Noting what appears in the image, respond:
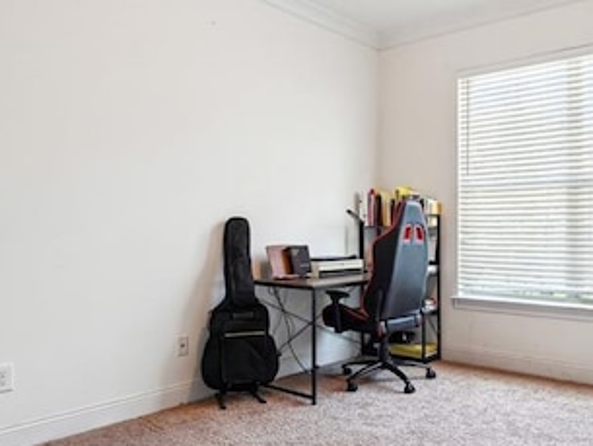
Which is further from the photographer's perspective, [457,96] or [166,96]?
[457,96]

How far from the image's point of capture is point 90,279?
309cm

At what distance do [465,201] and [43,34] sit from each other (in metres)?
2.72

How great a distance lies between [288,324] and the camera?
12.9 feet

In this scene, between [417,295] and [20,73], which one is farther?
[417,295]

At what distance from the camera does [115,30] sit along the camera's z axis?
323 centimetres

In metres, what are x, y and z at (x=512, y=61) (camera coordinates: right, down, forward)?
(1.53, -1.14, 3.77)

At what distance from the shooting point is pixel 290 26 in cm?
405

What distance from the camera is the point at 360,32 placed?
14.7 ft

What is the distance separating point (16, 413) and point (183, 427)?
72cm

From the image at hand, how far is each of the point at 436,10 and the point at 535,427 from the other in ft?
9.76

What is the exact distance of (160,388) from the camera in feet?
10.9

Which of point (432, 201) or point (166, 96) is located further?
point (432, 201)

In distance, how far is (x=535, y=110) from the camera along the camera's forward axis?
12.1 feet

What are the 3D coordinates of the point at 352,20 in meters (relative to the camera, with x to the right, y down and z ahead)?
(0.47, -1.53, 4.35)

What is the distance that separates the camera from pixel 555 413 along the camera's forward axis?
275 cm

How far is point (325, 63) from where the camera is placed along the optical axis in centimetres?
426

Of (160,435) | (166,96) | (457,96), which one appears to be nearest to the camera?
(160,435)

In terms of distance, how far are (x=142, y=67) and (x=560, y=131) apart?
8.47ft

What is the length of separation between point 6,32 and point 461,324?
3160mm

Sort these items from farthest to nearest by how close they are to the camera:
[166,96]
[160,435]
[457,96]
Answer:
[457,96], [166,96], [160,435]

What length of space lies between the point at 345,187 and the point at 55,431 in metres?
2.43

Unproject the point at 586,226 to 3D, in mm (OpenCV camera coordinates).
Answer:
(1919, 18, 3389)
